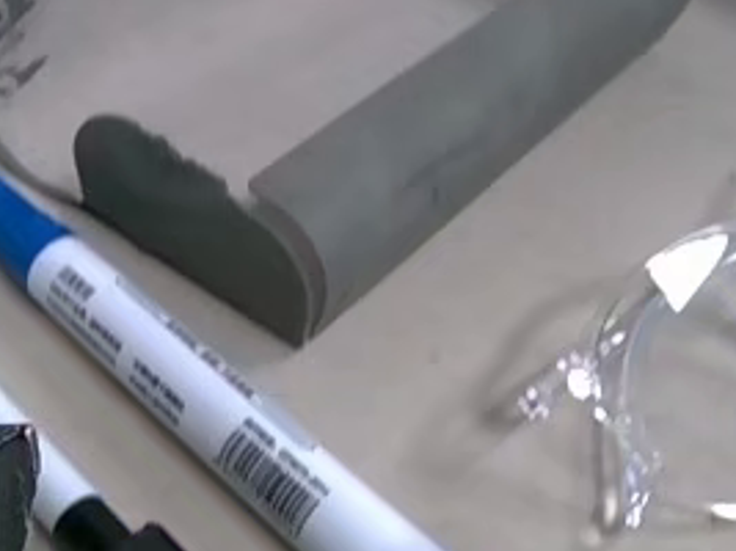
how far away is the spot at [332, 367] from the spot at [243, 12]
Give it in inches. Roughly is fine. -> 4in
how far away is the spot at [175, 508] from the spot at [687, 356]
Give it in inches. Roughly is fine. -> 3in
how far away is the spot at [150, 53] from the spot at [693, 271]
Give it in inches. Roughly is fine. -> 4in
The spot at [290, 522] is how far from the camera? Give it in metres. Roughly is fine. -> It's roughly 0.14m from the lens.
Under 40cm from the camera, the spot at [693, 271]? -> Yes.
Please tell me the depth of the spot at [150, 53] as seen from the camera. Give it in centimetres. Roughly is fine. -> That's 21cm.
